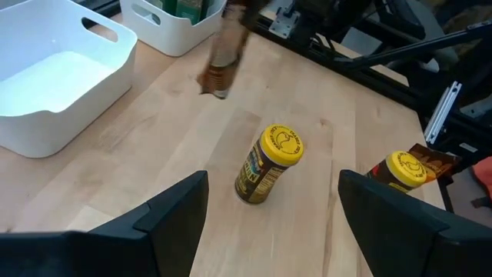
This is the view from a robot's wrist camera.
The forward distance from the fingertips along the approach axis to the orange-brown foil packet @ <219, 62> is 17cm.
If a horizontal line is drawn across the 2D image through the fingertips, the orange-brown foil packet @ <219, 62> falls above it.
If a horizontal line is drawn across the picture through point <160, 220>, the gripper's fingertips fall above it.
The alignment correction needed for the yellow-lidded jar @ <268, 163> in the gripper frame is 1cm to the right and 6cm down.
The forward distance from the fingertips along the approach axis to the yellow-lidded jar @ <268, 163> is 14cm.
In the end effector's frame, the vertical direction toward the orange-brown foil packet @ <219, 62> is up.
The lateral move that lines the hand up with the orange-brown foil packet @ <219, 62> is 4cm to the left.
